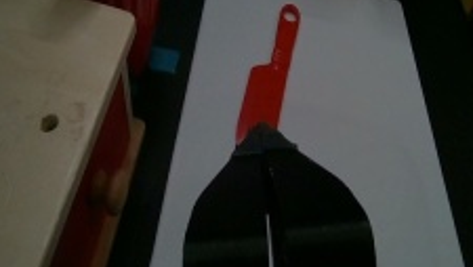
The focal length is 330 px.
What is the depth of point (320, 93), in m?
0.369
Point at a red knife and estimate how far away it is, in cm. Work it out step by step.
Location: (263, 95)
Opposite edges: (251, 71), (284, 78)
Span in the image = √((284 - 251)² + (78 - 71)²) = 34 px
Actual span ≈ 3.6 cm
Distance = focal length · actual span / span in the image = 330 · 3.6 / 34 = 34.9 cm
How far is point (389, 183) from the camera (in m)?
0.332
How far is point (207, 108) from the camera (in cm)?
33.0
